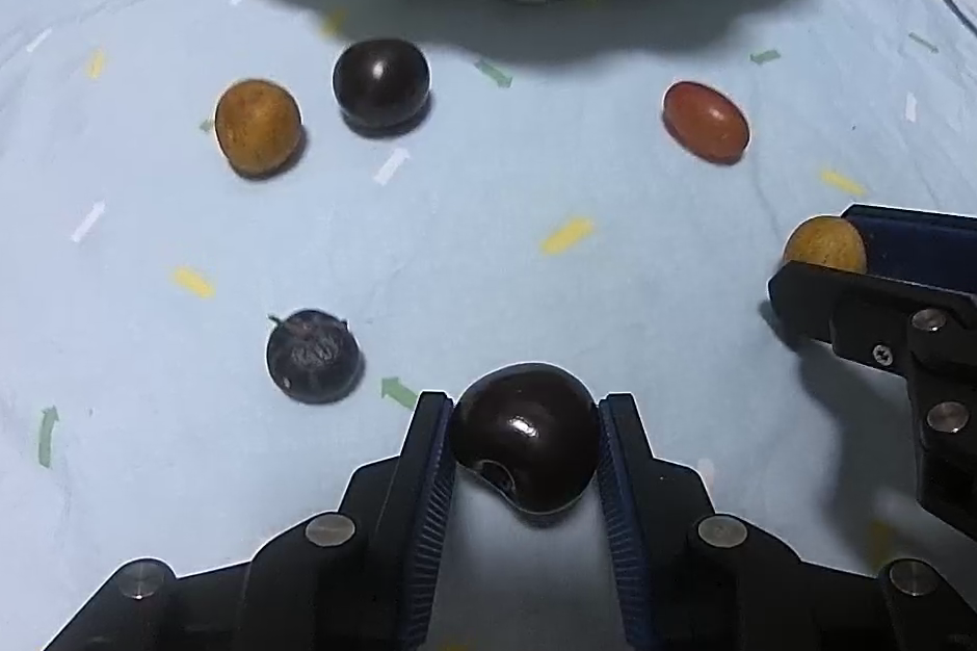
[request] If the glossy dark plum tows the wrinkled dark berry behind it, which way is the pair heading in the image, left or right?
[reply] Right
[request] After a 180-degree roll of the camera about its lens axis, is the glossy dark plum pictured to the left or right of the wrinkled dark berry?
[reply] Left
